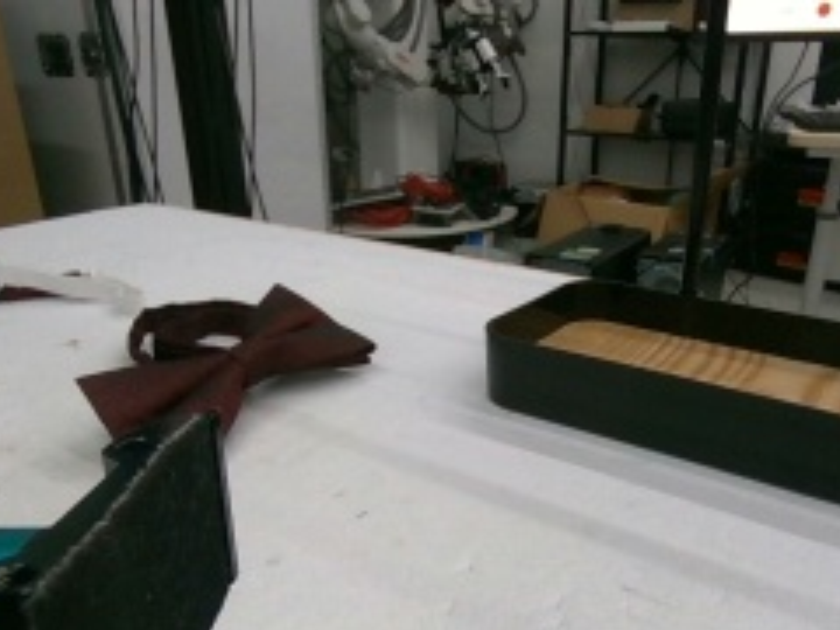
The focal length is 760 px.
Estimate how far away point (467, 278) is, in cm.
48.1
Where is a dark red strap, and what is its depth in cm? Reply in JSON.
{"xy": [194, 376], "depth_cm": 28.2}
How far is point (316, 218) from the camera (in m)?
2.636
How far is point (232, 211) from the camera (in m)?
1.482
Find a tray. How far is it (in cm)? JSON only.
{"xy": [656, 393], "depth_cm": 26.7}
